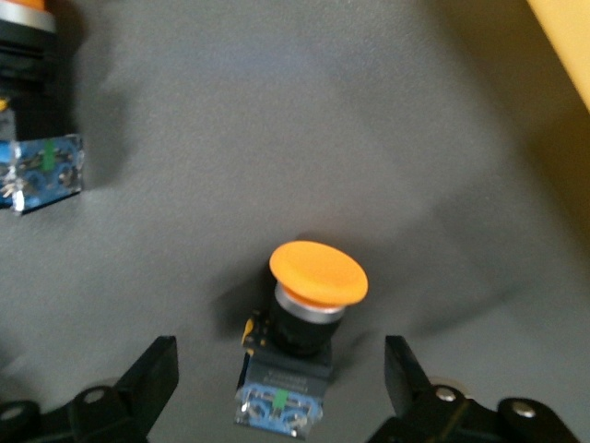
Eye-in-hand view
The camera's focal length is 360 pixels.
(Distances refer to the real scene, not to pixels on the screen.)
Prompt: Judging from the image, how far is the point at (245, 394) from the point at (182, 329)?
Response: Between the point at (245, 394) and the point at (182, 329), the distance is 4.6 centimetres.

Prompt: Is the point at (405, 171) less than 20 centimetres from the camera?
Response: Yes

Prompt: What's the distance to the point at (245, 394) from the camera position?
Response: The point at (245, 394) has a depth from the camera of 13.9 centimetres.

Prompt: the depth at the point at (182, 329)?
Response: The point at (182, 329) has a depth from the camera of 16.5 centimetres.

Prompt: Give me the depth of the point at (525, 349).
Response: The point at (525, 349) is at a depth of 17.1 centimetres.

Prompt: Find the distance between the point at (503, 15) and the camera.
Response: Looking through the camera, the point at (503, 15) is about 12.8 centimetres away.

